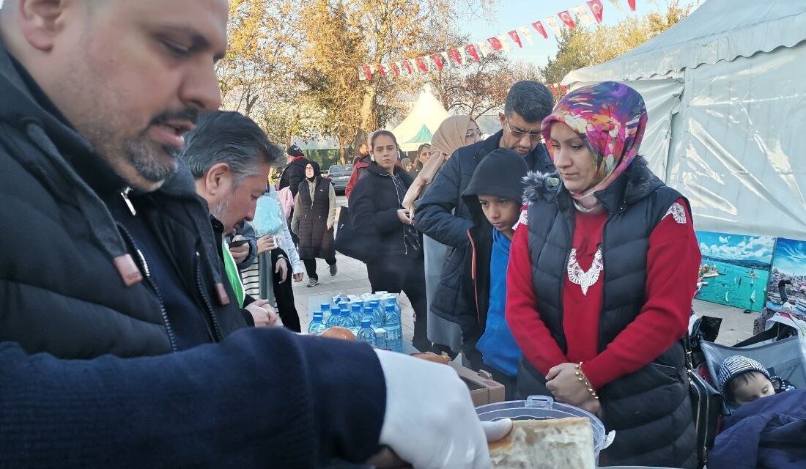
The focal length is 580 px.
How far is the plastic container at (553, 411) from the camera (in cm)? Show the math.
Edge pixels: (477, 407), (599, 454)
True size ≈ 31.2 cm
Apparent size = √((599 - 477)² + (454 - 407)²) = 131 px
Depth = focal length · true size / apparent size = 580 · 31.2 / 131 = 138.1 cm
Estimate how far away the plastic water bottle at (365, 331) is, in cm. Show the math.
Edge pixels: (366, 316), (366, 342)
True size ≈ 14.0 cm
Apparent size = 342 - 316 = 26 px
Depth = focal length · true size / apparent size = 580 · 14.0 / 26 = 312.3 cm
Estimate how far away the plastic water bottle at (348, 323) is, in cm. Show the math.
Edge pixels: (341, 309), (357, 335)
True size ≈ 16.5 cm
Apparent size = √((357 - 341)² + (335 - 309)²) = 31 px
Depth = focal length · true size / apparent size = 580 · 16.5 / 31 = 308.7 cm
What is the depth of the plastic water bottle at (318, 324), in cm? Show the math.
Edge pixels: (317, 311), (317, 334)
True size ≈ 13.0 cm
Apparent size = 334 - 311 = 23 px
Depth = focal length · true size / apparent size = 580 · 13.0 / 23 = 327.8 cm
